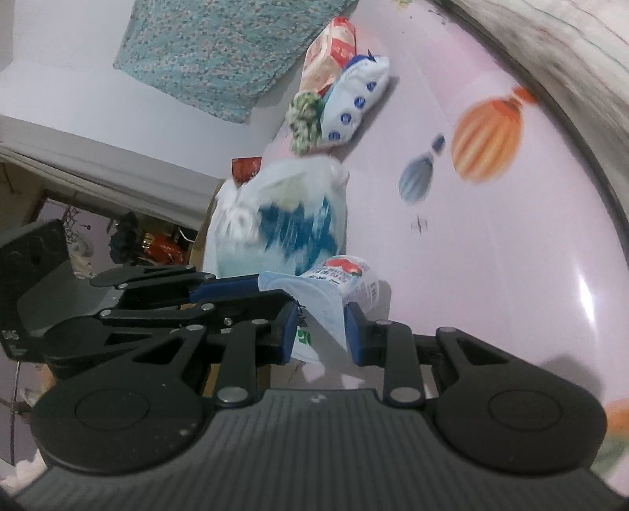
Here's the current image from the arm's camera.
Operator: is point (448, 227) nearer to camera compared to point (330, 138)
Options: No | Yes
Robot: Yes
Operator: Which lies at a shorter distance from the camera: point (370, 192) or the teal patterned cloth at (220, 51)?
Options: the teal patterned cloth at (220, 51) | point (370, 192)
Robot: point (370, 192)
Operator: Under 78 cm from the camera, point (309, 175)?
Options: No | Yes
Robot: Yes
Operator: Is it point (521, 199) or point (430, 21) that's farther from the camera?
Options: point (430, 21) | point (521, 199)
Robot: point (430, 21)
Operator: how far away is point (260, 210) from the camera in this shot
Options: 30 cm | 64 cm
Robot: 30 cm
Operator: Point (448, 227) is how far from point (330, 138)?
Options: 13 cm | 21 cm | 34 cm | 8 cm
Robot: 21 cm
